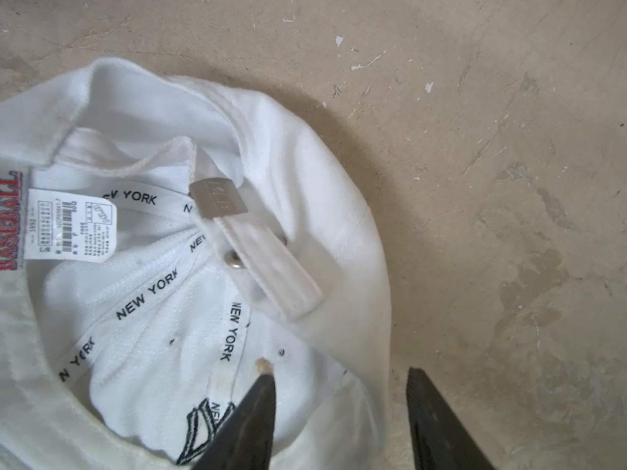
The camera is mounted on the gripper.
- Does the extended centerline of the gripper come within 40 millimeters of the metal buckle at (219, 198)? True or false?
- false
- how much do we translate the arm in the plane perpendicular to the gripper's axis to target the white strap at (270, 272)
- left: 27 millimeters and up: 25 millimeters
- what's the forward distance to the metal buckle at (219, 198) from the fingertips along the tool axis
- 53 millimeters
- Is the white strap at (270, 272) still farther away than 40 millimeters along the line the tool tip is pointing? True or false?
- false
